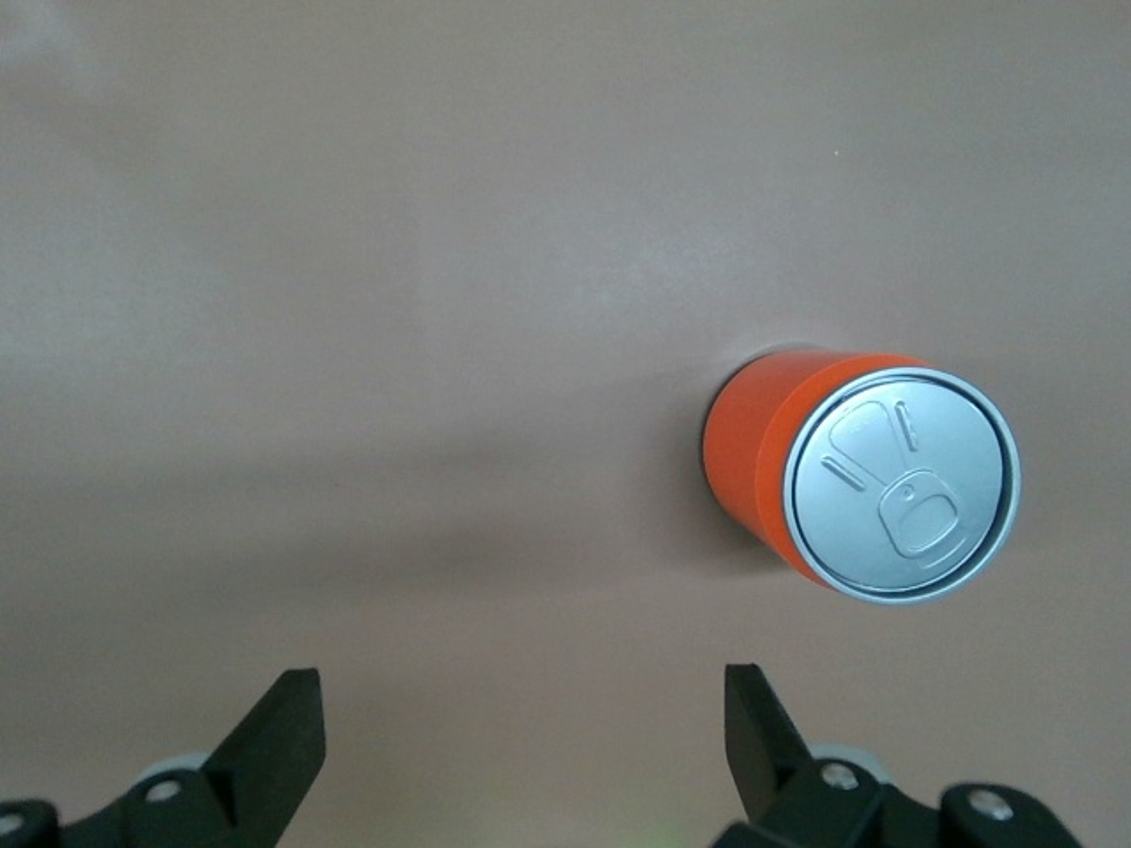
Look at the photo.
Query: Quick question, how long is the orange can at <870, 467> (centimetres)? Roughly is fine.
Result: 25 centimetres
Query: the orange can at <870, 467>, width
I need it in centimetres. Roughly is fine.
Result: 16 centimetres
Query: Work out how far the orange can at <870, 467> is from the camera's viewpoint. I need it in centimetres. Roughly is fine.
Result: 46 centimetres
